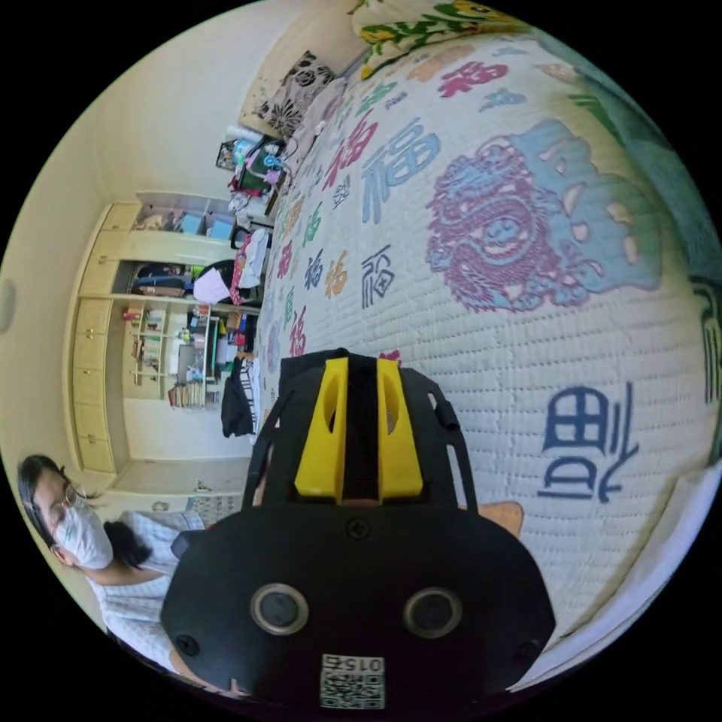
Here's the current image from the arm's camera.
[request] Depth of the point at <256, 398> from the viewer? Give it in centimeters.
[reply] 84.5cm.
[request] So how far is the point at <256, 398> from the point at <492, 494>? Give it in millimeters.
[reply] 916mm.
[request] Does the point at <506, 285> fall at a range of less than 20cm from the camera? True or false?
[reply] True.
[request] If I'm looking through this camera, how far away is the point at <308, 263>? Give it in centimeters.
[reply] 40.2cm.
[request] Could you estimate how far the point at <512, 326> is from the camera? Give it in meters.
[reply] 0.109m.
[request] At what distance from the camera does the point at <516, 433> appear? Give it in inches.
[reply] 4.0in.
